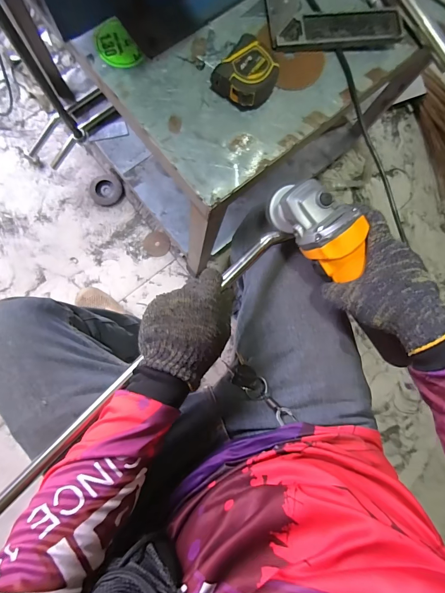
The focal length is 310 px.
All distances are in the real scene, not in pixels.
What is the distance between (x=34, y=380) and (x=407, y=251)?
0.46 m

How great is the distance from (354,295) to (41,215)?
899mm

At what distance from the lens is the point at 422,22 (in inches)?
17.55

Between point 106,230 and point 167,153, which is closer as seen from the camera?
point 167,153

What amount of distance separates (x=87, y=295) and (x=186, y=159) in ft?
1.88

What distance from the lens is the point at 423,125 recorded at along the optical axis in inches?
40.78

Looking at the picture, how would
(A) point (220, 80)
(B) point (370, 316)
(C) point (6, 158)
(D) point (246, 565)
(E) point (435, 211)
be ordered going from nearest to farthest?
1. (D) point (246, 565)
2. (B) point (370, 316)
3. (A) point (220, 80)
4. (C) point (6, 158)
5. (E) point (435, 211)

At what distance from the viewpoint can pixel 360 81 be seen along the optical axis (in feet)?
1.47

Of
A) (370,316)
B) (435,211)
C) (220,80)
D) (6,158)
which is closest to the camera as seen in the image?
(370,316)

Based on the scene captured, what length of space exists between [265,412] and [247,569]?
0.544 ft

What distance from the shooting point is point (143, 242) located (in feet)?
3.02

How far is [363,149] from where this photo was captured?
3.344 feet

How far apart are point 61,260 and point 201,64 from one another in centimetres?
67.3

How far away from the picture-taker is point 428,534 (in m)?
0.30

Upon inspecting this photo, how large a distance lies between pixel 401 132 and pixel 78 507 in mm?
1310

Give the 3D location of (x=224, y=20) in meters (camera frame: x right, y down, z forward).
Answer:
(0.003, -0.384, 0.431)

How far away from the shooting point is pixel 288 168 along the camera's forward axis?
0.83 meters

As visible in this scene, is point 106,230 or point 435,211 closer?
point 106,230

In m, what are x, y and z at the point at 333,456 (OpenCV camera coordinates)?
(0.121, 0.173, 0.334)

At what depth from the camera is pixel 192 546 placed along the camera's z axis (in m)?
0.28

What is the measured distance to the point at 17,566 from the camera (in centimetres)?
24.2

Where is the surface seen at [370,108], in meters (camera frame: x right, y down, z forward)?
(0.379, -0.480, 0.791)

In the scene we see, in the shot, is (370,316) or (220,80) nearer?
(370,316)
